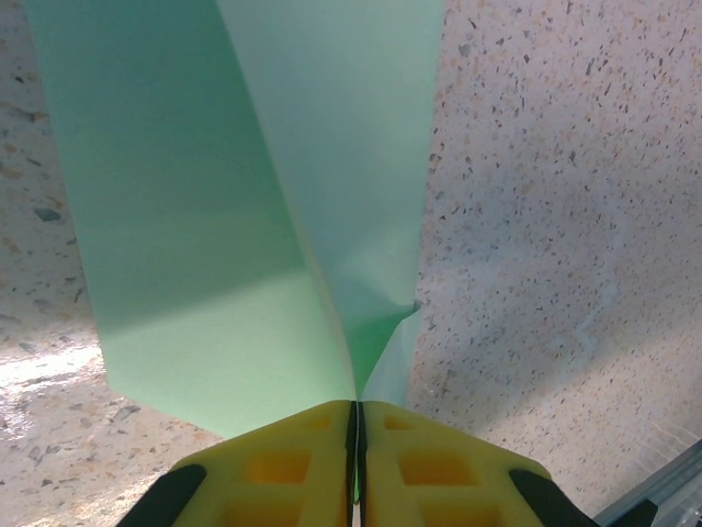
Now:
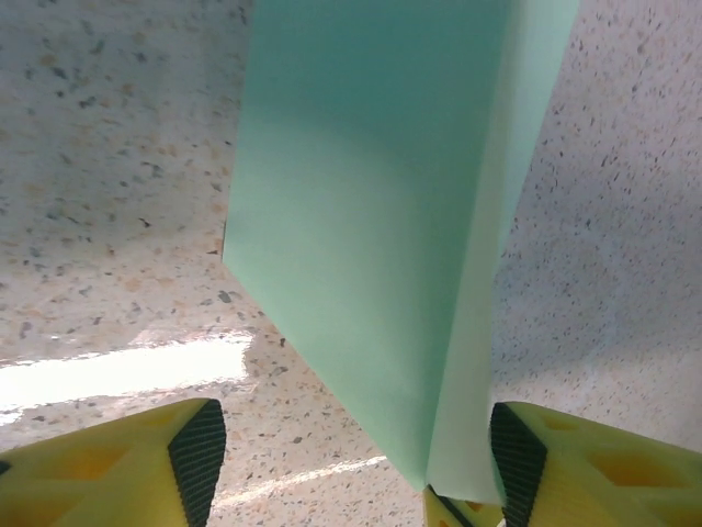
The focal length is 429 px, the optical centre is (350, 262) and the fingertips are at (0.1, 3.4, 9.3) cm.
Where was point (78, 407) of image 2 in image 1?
out of view
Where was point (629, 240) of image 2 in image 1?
[628, 175]
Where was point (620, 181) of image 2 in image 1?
[613, 95]
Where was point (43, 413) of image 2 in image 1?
out of view
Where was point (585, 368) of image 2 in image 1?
[580, 337]
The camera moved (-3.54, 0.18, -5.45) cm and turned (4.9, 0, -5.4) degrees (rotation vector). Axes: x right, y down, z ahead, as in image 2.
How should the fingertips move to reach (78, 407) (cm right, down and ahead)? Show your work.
In image 1: out of view, so can't triangulate
Estimated depth ≈ 13.0 cm
Right of the camera ≈ -8.4 cm
Down from the camera ≈ 4.5 cm
Offset = (right, down, depth) - fingertips = (-8.4, 4.5, 13.0) - (0.1, 3.4, 9.3) = (-8.5, 1.1, 3.7) cm
Would the fingertips close on that exact spot? no
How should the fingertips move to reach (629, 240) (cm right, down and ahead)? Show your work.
In image 1: (628, 175)
Lens distortion: small
With the camera's turn undone = (628, 175) rotated by (-4.9, 0, 5.4) degrees = (630, 239)
Parallax in x = 630 - 629 = 1 px, too small to triangulate
Estimated depth ≈ 25.0 cm
Right of the camera = (x - centre x) * depth / focal length = (629 - 350) * 25.0 / 429 = 16.3 cm
Down from the camera = (y - centre y) * depth / focal length = (240 - 262) * 25.0 / 429 = -1.3 cm
Offset = (right, down, depth) - fingertips = (16.3, -1.3, 25.0) - (0.1, 3.4, 9.3) = (16.2, -4.7, 15.7) cm
Would the fingertips close on that exact spot? no
